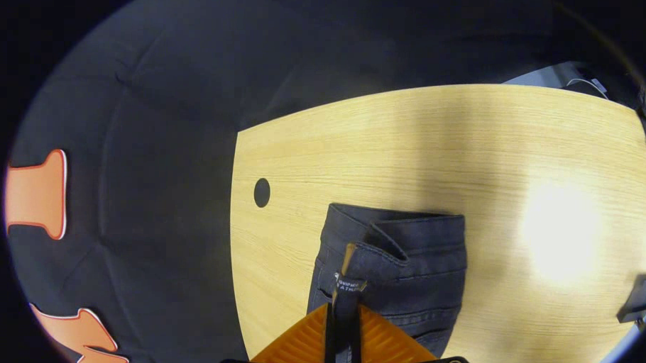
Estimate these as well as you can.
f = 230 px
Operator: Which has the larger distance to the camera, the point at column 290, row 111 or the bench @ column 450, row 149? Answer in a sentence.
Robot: That's the point at column 290, row 111.
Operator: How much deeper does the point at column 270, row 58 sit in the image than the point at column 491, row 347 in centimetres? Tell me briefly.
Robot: Around 34.6 cm deeper.
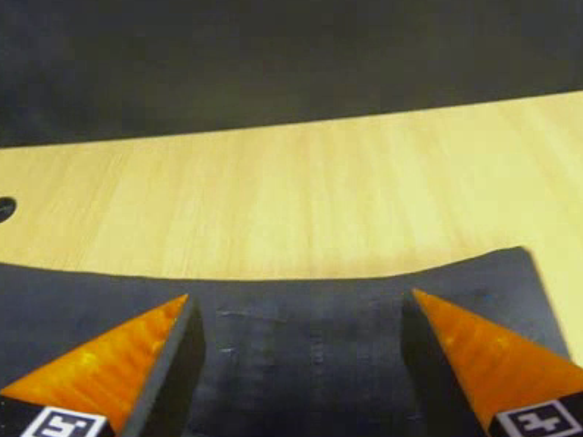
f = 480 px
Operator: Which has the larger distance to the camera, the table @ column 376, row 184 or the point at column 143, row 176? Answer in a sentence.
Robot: That's the point at column 143, row 176.
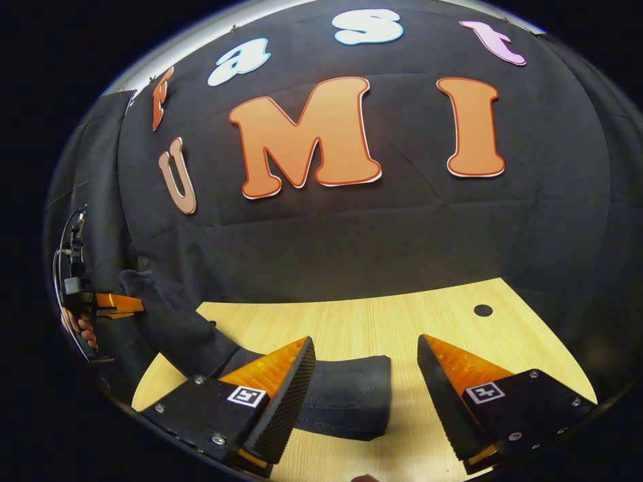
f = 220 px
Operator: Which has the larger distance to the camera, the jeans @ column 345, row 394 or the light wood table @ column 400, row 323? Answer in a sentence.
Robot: That's the light wood table.
